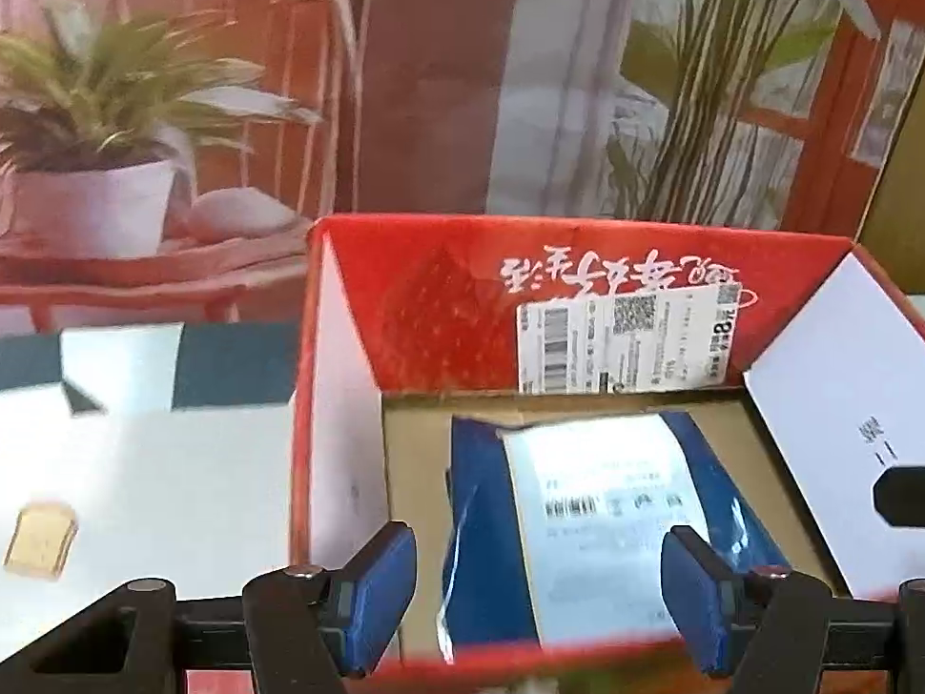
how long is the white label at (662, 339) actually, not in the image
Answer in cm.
~12.2 cm

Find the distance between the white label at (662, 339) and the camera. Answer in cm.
~38.8 cm

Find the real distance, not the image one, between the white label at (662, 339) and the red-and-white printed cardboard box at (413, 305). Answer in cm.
~13.6 cm

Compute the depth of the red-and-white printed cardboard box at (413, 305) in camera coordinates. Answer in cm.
~34.5 cm

